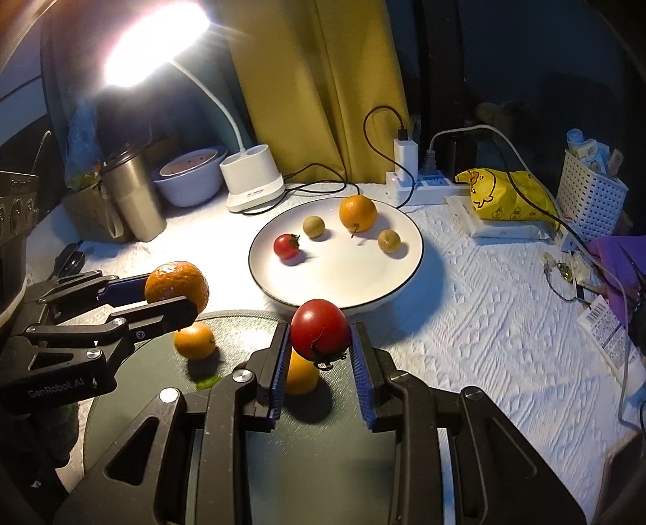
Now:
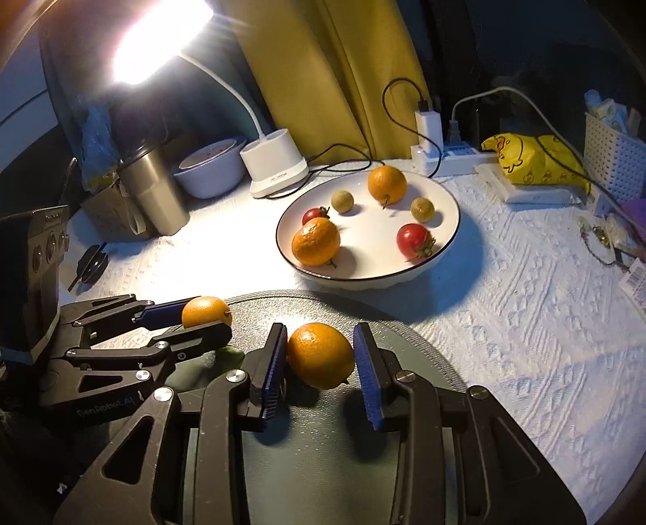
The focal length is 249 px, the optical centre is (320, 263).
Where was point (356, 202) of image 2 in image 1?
[327, 227]
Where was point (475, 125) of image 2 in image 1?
[452, 156]
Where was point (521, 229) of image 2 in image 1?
[483, 264]
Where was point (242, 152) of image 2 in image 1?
[222, 165]
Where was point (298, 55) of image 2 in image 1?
[287, 74]
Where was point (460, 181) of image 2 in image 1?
[429, 211]
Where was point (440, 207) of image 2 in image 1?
[406, 239]
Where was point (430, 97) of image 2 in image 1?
[410, 126]
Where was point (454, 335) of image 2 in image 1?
[407, 363]
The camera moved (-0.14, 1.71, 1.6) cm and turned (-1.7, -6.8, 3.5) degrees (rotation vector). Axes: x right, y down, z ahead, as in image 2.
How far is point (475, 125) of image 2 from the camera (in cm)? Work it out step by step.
Same point in image 1: (452, 156)
Lens distortion: too large to triangulate
Estimated depth: about 25.2 cm
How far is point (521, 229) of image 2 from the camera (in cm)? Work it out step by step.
Same point in image 1: (483, 264)
Lens distortion: too large to triangulate
Estimated depth: about 19.1 cm
